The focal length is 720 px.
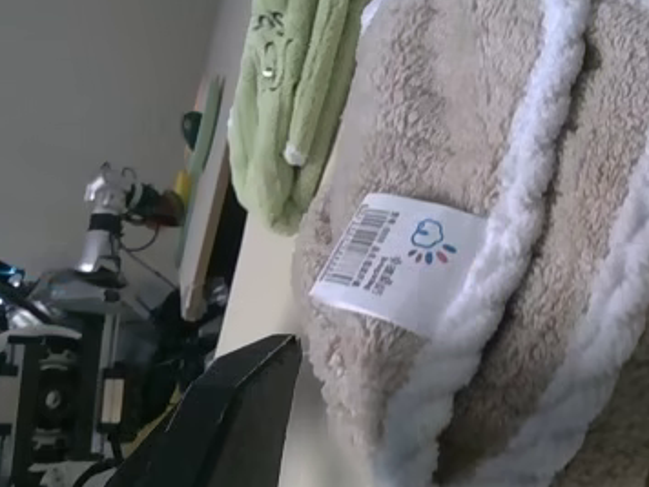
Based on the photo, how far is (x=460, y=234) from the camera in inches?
5.30

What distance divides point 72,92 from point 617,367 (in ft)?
6.912

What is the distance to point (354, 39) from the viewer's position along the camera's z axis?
38.3 centimetres

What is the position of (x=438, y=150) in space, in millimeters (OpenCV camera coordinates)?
(24, -19, 150)

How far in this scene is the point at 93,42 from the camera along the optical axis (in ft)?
6.702

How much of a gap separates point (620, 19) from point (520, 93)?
2.2 cm

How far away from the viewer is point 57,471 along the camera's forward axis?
11.84 inches

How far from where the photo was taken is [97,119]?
2.070 metres

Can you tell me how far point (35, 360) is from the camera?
0.305m

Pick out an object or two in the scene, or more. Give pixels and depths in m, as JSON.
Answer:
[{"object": "white tag", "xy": [403, 254], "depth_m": 0.138}]

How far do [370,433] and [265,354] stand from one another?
1.08 inches

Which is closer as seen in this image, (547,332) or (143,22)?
(547,332)

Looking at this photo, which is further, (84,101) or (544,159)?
(84,101)

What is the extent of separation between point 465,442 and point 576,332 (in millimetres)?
28

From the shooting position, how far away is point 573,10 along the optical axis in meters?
0.128

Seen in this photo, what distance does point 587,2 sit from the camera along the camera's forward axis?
0.128m

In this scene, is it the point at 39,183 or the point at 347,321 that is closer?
the point at 347,321

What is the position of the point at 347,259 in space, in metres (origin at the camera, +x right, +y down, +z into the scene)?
(0.005, 0.004, 0.146)
